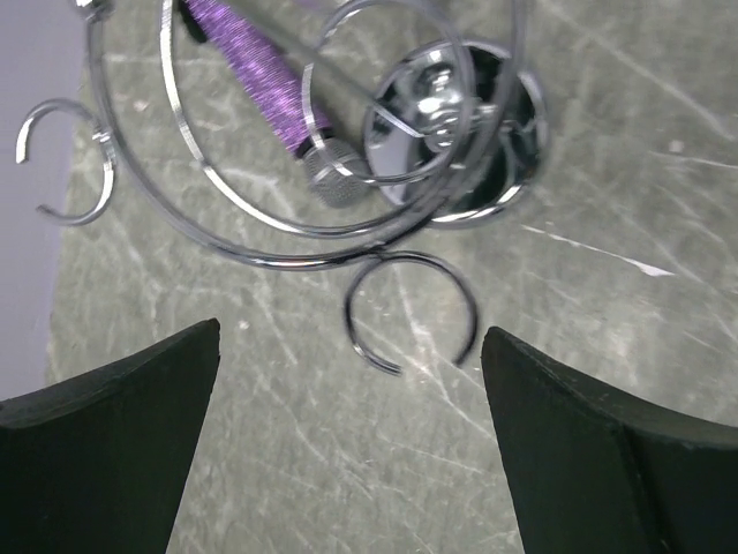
Check the distance from my fingertips to the purple glittery stick.
Options: 0.08 m | 0.16 m | 0.33 m | 0.68 m
0.33 m
